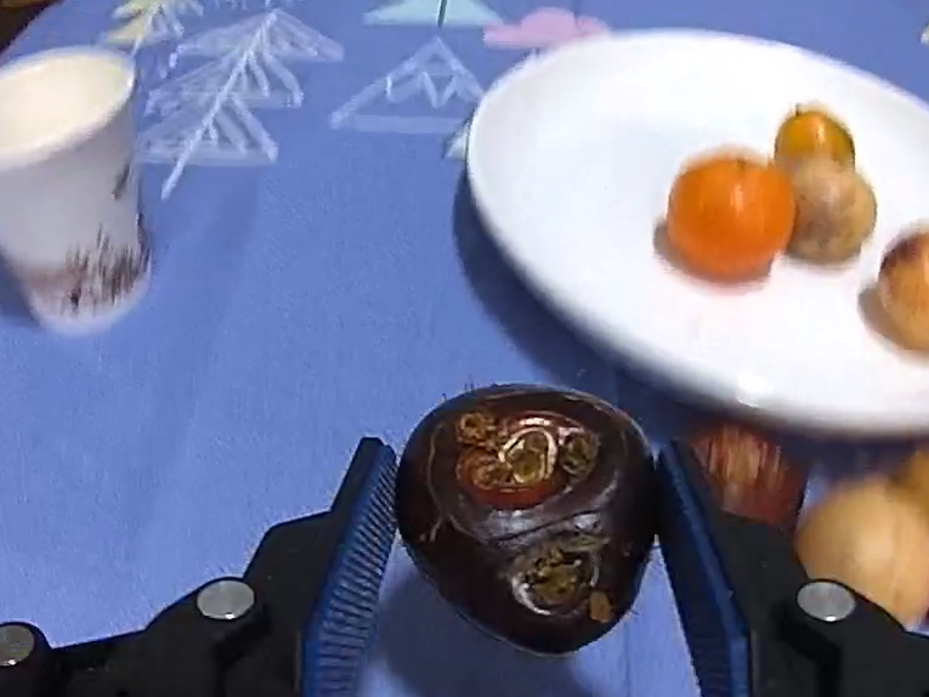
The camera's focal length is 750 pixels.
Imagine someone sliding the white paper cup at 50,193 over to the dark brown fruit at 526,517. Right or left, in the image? right
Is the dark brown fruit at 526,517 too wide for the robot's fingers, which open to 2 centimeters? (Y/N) Y
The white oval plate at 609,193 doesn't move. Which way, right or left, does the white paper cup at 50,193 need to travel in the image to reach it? right
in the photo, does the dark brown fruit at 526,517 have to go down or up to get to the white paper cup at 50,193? up
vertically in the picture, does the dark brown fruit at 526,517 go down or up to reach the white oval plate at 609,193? up
